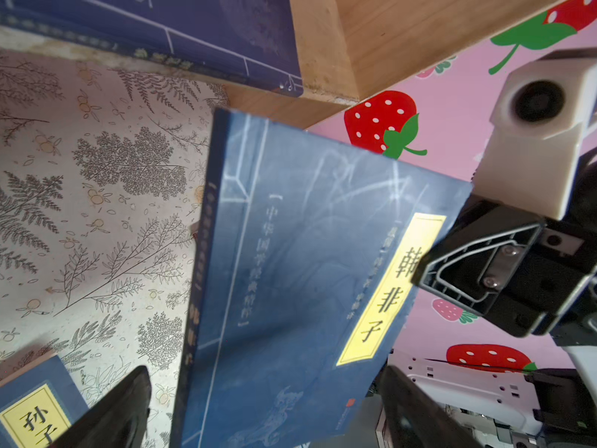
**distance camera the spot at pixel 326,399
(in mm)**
It's 159 millimeters away.

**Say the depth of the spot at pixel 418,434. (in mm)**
The camera is 74 millimeters from the spot at pixel 418,434.

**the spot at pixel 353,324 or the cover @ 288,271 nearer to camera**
Pretty sure it's the cover @ 288,271.

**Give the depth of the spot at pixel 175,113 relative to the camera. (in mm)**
It's roughly 347 millimeters from the lens.

